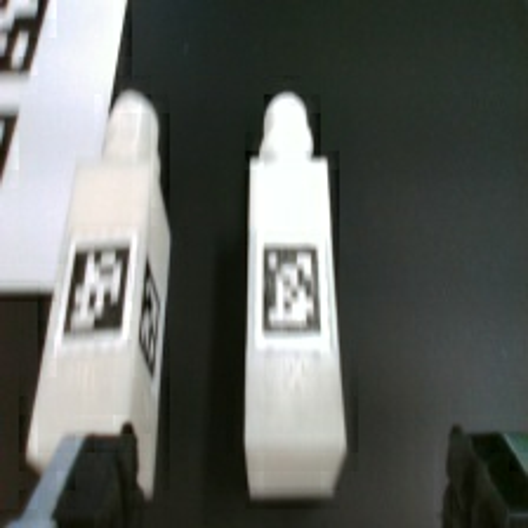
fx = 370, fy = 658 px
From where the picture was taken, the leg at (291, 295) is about 5in away.
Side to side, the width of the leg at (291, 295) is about 1in.
